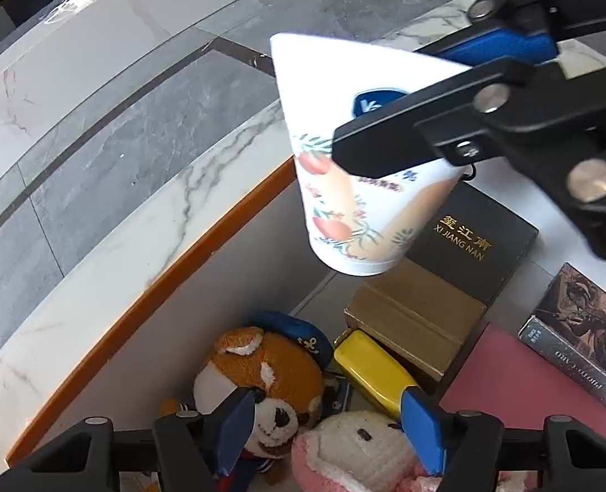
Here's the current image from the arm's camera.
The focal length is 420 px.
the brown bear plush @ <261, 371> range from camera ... 7.2 inches.
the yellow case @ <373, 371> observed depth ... 7.0 inches.
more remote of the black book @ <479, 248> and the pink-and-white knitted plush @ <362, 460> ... The black book.
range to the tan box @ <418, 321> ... 7.1 inches.
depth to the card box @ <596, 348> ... 7.0 inches.
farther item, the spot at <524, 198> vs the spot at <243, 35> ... The spot at <243, 35>.
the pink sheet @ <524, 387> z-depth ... 7.6 inches.
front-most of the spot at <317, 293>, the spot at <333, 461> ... The spot at <333, 461>.
